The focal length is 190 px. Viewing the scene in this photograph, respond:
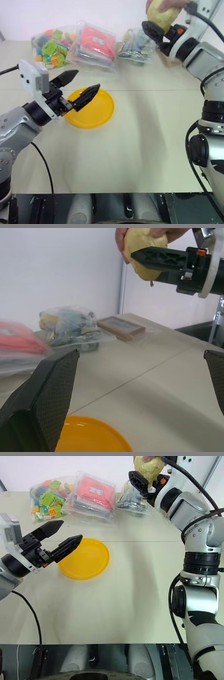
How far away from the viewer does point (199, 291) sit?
0.255 m

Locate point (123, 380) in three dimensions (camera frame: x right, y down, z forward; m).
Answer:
(0.029, 0.094, 0.432)

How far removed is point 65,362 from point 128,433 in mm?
262

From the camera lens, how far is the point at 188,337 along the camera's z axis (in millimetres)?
702

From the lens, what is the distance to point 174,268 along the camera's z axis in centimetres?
23.5

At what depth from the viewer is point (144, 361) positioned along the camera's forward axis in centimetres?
51.4

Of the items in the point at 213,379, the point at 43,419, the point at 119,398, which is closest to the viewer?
the point at 43,419

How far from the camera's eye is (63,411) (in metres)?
0.079

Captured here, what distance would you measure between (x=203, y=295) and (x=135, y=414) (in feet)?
0.771

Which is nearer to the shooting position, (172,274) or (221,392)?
(221,392)

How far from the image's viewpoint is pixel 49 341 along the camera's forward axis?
0.475 m

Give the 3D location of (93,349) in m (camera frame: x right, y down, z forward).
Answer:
(-0.052, 0.029, 0.539)

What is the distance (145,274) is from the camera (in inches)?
10.63

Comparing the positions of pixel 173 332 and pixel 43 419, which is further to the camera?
pixel 173 332

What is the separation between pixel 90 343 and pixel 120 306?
2.013ft

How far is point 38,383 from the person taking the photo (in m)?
0.066

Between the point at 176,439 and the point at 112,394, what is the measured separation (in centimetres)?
14.8

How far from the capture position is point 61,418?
7.6cm

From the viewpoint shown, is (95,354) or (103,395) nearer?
(103,395)

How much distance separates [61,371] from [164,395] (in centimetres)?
35.3

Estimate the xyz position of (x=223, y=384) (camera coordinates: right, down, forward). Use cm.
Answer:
(4.9, 2.0, 7.8)

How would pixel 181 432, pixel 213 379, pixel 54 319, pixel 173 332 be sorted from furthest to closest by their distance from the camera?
pixel 173 332 > pixel 54 319 > pixel 181 432 > pixel 213 379

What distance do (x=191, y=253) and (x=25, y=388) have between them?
256 millimetres
